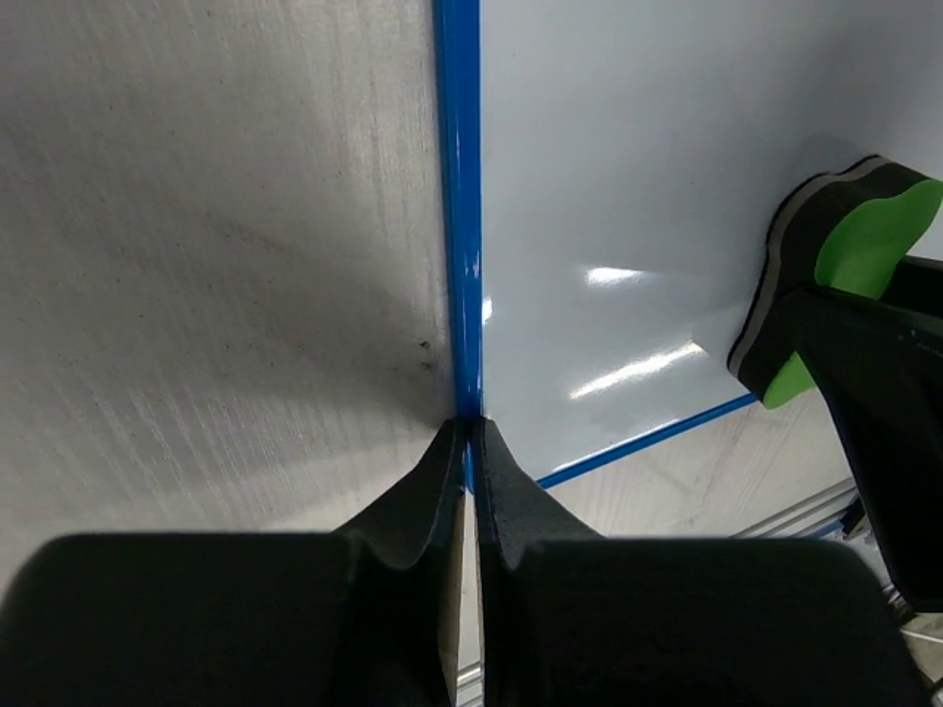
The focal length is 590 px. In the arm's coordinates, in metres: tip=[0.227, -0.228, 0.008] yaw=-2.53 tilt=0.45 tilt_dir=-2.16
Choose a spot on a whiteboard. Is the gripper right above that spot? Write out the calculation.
Whiteboard: pixel (650, 128)
Going straight down, the gripper lands at: (446, 420)
Error right in the image ≈ 0.046 m
Error up in the image ≈ 0.070 m
Image right, in the arm's axes = (cos(yaw), sin(yaw)) = (cos(-2.53), sin(-2.53)) = (-0.819, -0.574)
Image up, in the arm's axes = (-sin(yaw), cos(yaw)) = (0.574, -0.819)
Move = error right · image right + error up · image up = 0.046 · (-0.819, -0.574) + 0.070 · (0.574, -0.819) = (0.003, -0.084) m
New position = tip + move = (0.227, -0.228) + (0.003, -0.084) = (0.230, -0.312) m
Distance to move = √(0.003² + (-0.084)²) = 0.084 m
Lined up (within 0.02 m)? 0.084 ≥ 0.02, so no
